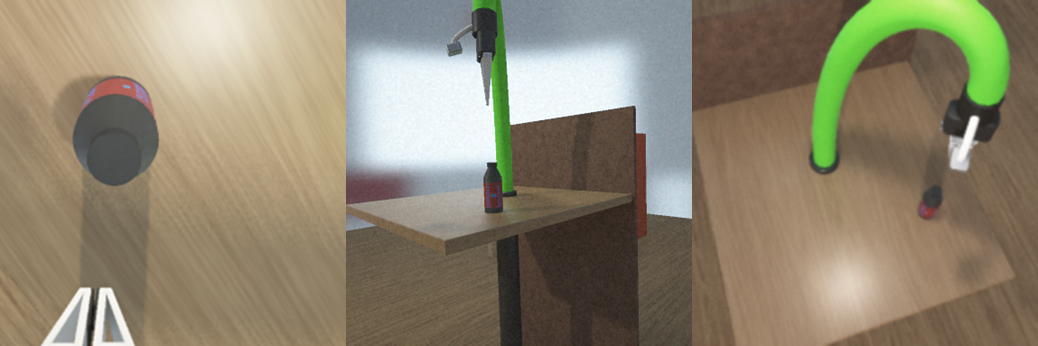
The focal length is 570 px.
What is the direct line distance between point x=52, y=220 and the bottle at x=116, y=130? No need to be exact. As the crow flies, point x=52, y=220 to the bottle at x=116, y=130 is 0.18 m.
So how far away from us is the bottle at x=116, y=130 in this picture? No need to be exact. Relative to the camera, the bottle at x=116, y=130 sits at a depth of 0.31 m.
Tell me the distance from the viewpoint to point x=339, y=242. No need to be exact. The camera sees point x=339, y=242 at a depth of 0.49 m.
distance camera point x=211, y=234
No need to be exact. The distance from the camera to point x=211, y=234 is 0.48 m.
Estimate the distance between the camera and point x=65, y=144. No need to be exact. Point x=65, y=144 appears at a camera distance of 0.45 m.
How far is point x=52, y=220 from where the picture was taken? No need to be exact. Point x=52, y=220 sits 0.47 m from the camera.
